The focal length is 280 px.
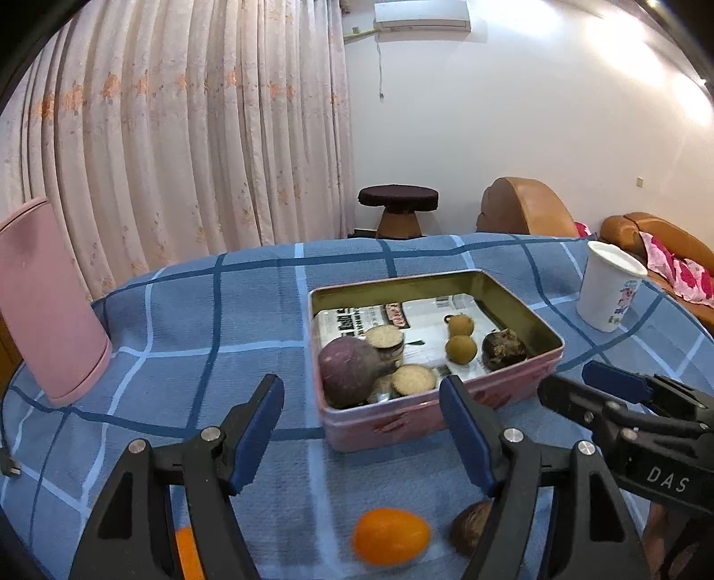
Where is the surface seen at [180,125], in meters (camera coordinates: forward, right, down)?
(0.742, -0.720, -0.733)

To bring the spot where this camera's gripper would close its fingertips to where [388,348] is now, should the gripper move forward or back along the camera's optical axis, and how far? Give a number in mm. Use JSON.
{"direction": "forward", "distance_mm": 88}

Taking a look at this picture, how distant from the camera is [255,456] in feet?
0.25

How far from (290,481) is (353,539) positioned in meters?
0.06

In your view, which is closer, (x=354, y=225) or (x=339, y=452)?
(x=339, y=452)

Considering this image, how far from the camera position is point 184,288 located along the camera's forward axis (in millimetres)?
289

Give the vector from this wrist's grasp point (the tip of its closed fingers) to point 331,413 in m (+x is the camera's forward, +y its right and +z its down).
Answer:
(0.020, -0.016, 0.027)

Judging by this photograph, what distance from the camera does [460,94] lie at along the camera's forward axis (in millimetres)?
1678

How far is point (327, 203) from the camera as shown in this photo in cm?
208.6

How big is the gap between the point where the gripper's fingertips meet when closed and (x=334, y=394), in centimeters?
6.2

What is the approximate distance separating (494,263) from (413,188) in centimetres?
197.2

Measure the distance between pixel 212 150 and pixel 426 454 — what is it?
136.4 centimetres

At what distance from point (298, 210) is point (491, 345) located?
5.833ft

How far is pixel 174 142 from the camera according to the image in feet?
2.50

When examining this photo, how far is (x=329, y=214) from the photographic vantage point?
7.132ft

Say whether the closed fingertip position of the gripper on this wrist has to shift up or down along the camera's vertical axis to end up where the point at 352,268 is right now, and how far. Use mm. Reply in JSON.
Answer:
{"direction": "up", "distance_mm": 80}

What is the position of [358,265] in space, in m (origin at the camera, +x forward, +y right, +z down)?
(0.319, -0.001, -0.049)

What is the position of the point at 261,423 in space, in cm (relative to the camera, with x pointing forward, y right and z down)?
(8.8, -3.5, 4.2)

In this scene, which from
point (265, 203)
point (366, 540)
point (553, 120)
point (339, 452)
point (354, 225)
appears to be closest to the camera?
point (366, 540)

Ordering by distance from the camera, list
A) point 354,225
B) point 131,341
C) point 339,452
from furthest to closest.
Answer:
point 354,225
point 131,341
point 339,452

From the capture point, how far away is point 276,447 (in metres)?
0.17

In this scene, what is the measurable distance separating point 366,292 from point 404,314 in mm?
49

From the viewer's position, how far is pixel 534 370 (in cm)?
17.4

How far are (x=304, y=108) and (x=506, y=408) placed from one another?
204.8 centimetres

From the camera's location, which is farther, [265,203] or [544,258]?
[265,203]

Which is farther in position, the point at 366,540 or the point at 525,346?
the point at 525,346

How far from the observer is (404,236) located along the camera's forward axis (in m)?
2.07
